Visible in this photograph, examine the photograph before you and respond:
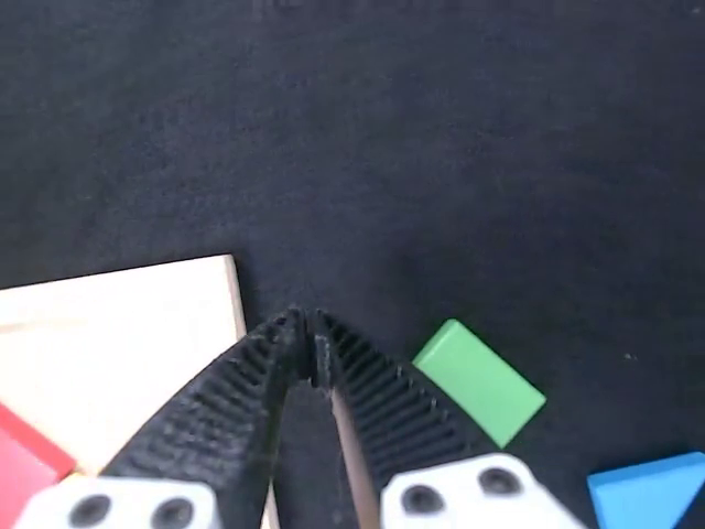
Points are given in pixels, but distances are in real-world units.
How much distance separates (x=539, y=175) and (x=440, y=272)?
0.041 metres

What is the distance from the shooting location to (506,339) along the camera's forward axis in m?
0.153

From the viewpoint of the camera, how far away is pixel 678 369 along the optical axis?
14.9 cm

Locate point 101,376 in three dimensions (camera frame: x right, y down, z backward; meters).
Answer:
(-0.078, 0.038, -0.161)

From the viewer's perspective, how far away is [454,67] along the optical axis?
15.0cm

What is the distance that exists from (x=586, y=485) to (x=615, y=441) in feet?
0.053

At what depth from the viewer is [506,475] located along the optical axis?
0.081 m

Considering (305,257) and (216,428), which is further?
(305,257)

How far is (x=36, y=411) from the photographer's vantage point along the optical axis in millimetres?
164

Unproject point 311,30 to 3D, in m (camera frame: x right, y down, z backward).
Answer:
(-0.011, -0.069, -0.152)

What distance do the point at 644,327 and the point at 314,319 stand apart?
0.327ft

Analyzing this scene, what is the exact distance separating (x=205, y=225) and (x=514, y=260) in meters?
0.096

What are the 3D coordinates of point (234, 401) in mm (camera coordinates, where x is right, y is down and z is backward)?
(-21, 28, -96)

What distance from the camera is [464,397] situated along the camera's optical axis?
0.145m

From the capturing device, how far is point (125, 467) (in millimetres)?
81

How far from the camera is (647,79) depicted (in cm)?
14.6

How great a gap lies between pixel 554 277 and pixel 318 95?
0.090 meters

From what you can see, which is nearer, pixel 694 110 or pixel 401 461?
pixel 401 461

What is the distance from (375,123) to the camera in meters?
0.152

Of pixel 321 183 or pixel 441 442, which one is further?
pixel 321 183

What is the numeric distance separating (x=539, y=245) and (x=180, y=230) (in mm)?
111
